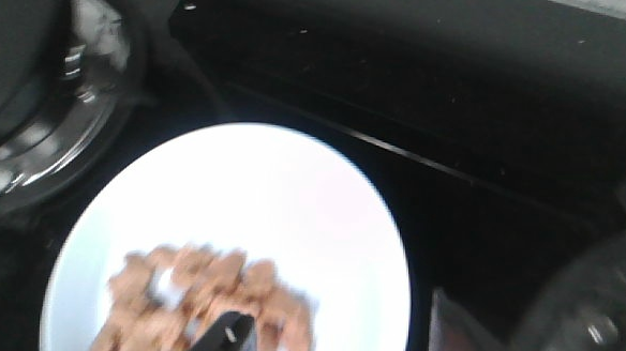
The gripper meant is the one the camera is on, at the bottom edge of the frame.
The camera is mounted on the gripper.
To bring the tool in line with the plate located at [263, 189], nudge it left.
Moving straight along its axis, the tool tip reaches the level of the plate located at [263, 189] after 17.5 centimetres.
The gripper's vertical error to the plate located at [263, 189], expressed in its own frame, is 2.4 centimetres down.
